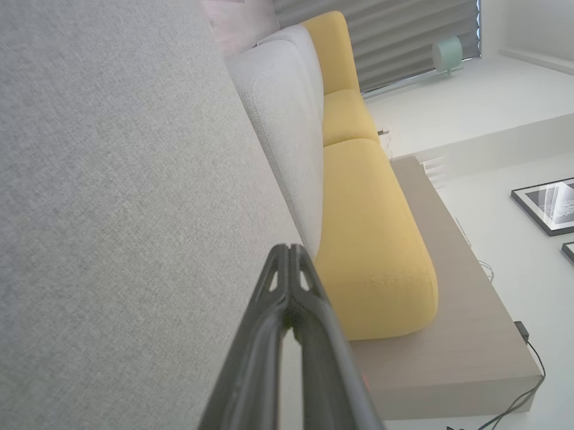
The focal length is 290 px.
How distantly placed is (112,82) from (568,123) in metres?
2.237

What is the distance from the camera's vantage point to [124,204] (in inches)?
6.88

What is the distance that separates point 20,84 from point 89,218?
7.1cm

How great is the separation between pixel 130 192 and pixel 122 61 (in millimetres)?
91

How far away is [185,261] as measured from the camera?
0.710 feet

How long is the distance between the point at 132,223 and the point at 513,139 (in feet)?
6.951

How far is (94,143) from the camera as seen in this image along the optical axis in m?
0.162

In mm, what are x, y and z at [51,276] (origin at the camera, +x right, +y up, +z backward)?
(-112, -29, -136)

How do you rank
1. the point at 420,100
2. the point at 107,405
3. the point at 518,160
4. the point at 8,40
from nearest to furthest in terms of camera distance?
1. the point at 8,40
2. the point at 107,405
3. the point at 518,160
4. the point at 420,100

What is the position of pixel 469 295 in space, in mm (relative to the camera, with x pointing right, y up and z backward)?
(640, -283, -1032)

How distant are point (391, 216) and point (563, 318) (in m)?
0.774

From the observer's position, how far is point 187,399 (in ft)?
0.677

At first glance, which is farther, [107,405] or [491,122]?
[491,122]

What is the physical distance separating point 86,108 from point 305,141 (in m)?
0.681

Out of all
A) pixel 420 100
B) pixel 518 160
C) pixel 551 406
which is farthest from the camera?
pixel 420 100

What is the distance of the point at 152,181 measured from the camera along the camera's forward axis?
0.197 m

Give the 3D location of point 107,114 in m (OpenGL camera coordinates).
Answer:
(-0.109, 0.061, -0.172)

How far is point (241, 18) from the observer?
60.63 inches

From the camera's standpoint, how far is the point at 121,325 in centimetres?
16.6

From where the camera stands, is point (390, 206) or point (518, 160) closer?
point (390, 206)

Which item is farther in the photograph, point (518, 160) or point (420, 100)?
point (420, 100)

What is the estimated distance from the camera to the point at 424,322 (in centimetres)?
93.7

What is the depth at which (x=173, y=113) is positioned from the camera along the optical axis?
9.01 inches
